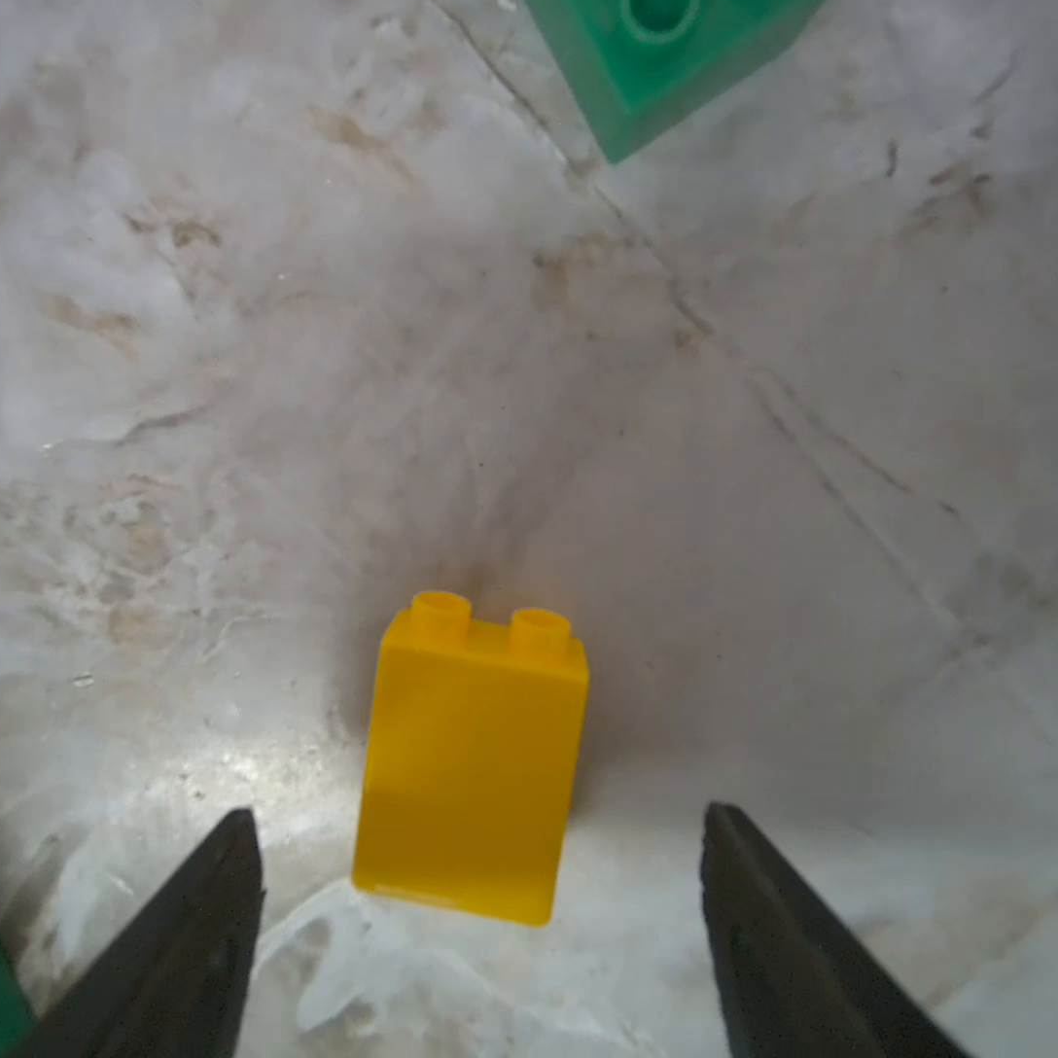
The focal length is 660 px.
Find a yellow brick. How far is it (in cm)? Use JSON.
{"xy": [476, 720], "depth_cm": 9.8}
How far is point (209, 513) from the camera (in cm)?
11.3
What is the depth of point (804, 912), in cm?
7.3
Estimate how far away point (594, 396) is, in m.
0.106
